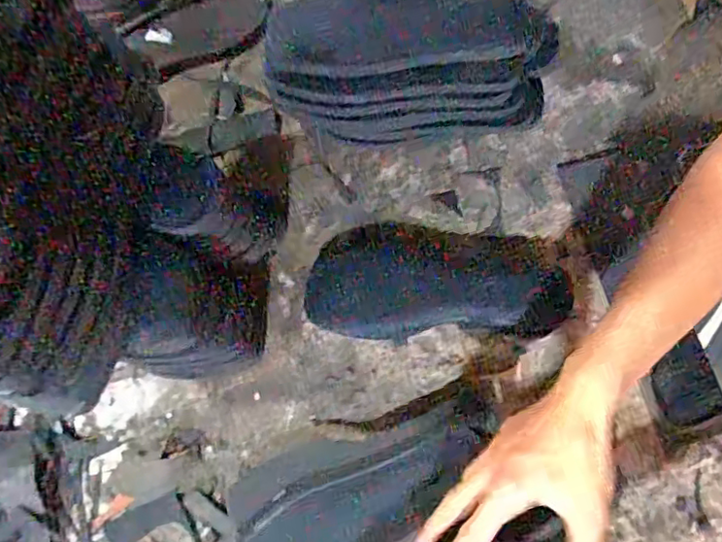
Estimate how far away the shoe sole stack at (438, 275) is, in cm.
59.9
